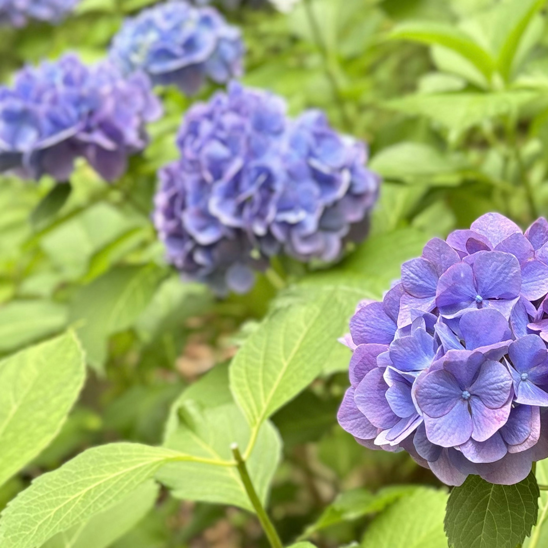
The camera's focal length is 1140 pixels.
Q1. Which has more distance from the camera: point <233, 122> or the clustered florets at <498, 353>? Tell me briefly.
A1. Point <233, 122> is farther.

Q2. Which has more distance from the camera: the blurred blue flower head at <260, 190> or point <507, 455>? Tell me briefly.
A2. The blurred blue flower head at <260, 190> is farther.

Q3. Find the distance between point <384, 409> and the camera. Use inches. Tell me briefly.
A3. The depth is 21.8 inches.

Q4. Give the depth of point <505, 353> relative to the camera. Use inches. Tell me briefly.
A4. Approximately 21.3 inches.

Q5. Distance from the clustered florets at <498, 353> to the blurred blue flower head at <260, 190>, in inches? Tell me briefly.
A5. Best guess: 14.6 inches.

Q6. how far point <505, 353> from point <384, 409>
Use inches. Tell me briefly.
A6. Estimated: 2.5 inches.

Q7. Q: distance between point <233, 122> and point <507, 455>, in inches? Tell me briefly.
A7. Roughly 16.9 inches in a straight line.

